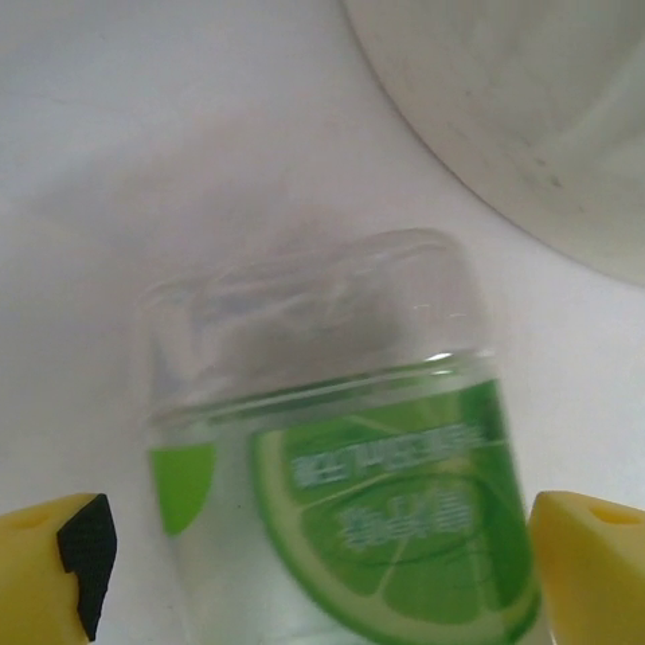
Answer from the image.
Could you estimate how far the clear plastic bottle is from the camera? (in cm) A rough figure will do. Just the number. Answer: 7
